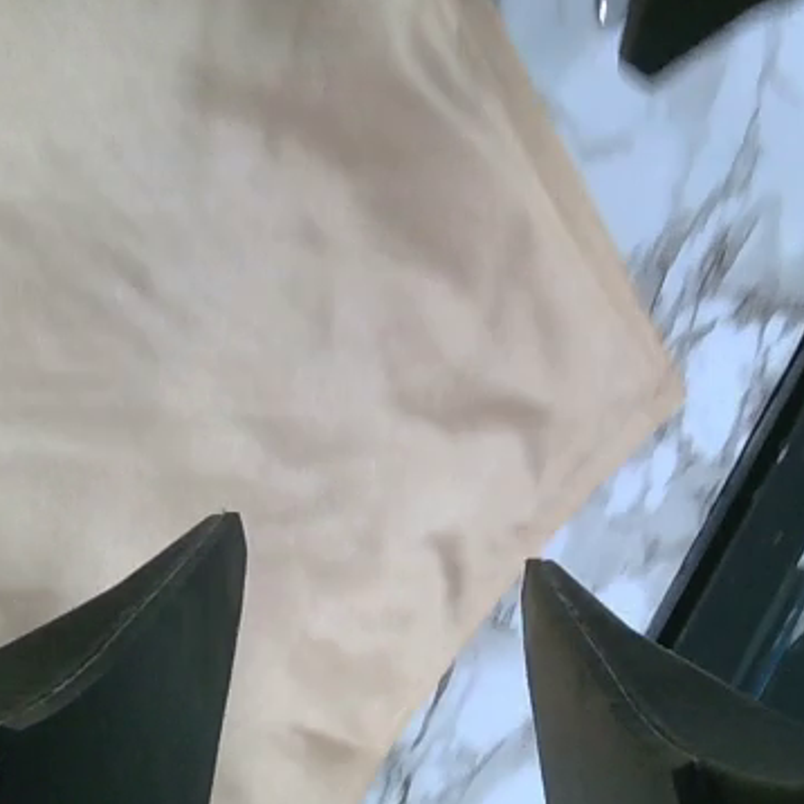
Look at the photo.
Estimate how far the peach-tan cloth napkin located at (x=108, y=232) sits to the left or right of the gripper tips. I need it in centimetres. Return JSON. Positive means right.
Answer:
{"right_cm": -7.1}
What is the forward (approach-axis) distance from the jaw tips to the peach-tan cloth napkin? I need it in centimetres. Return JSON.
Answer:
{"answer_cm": 10.5}
